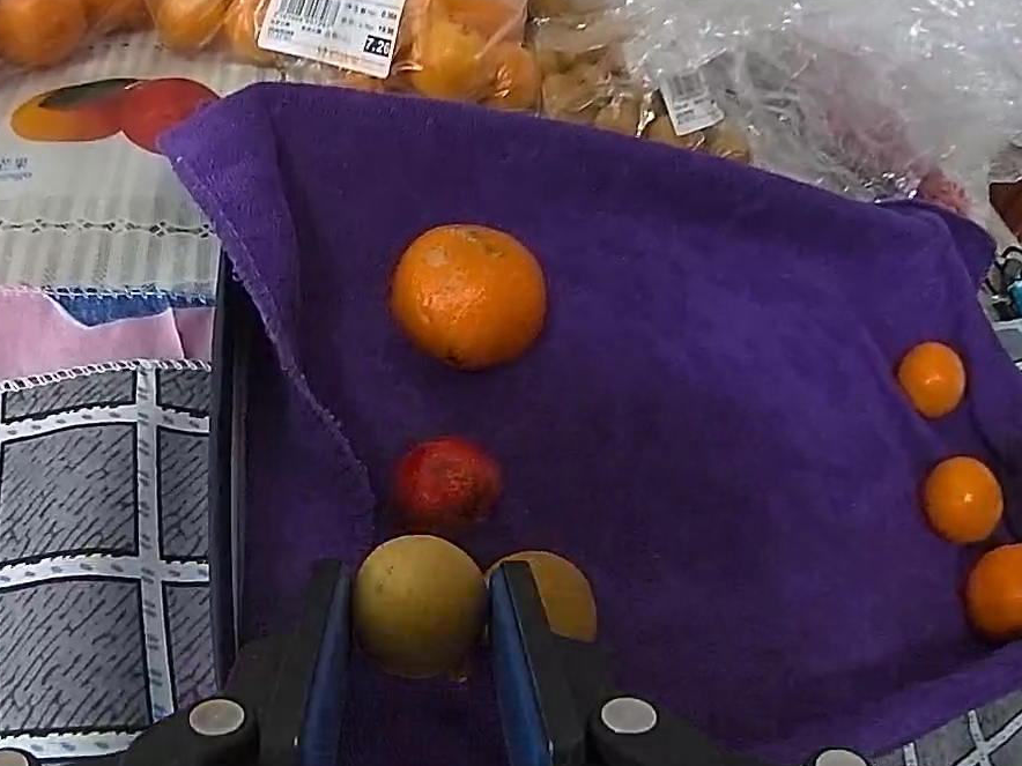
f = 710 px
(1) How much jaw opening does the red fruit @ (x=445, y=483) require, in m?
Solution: 0.025 m
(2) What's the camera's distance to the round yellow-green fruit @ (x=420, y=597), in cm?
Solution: 11.4 cm
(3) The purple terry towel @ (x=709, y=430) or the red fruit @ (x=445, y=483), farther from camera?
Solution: the purple terry towel
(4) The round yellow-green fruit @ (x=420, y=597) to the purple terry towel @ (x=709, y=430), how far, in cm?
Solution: 13.4 cm
